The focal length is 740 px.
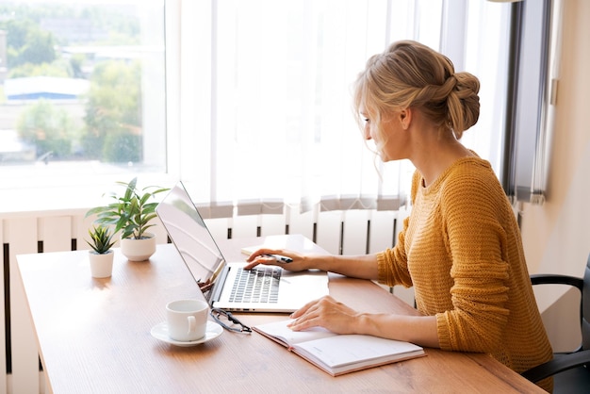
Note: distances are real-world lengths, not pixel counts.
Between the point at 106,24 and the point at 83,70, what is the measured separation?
0.19m

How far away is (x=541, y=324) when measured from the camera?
172 cm

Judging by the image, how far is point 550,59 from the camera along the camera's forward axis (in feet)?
10.1

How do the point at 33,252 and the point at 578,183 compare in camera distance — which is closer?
the point at 33,252

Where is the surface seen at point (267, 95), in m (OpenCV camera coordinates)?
(-0.10, -0.37, 2.70)

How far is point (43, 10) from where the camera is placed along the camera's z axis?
2609mm

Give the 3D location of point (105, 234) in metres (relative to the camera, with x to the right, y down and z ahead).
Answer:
(-0.50, 0.10, 1.93)

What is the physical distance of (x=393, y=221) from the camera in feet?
9.96

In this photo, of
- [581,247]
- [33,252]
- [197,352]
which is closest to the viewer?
[197,352]

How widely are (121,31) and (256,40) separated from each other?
0.51 m

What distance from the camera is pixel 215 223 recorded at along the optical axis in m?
2.76

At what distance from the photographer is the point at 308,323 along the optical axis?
1.51 metres

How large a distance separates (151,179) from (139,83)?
363 mm

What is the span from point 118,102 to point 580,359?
1.87m

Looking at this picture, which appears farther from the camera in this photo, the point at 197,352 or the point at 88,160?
the point at 88,160

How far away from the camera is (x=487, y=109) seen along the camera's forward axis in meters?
3.11

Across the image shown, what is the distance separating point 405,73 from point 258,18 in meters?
1.13

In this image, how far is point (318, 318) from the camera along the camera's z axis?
1.51 meters

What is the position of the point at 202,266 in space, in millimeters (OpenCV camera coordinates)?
(-221, 165, 1760)

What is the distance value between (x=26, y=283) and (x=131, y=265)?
0.28m

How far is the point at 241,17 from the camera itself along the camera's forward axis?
261cm

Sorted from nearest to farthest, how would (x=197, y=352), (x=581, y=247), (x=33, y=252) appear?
(x=197, y=352)
(x=33, y=252)
(x=581, y=247)

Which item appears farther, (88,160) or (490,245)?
(88,160)
